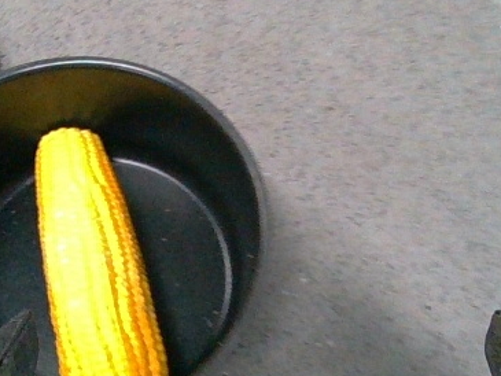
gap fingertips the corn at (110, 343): 15.4 cm
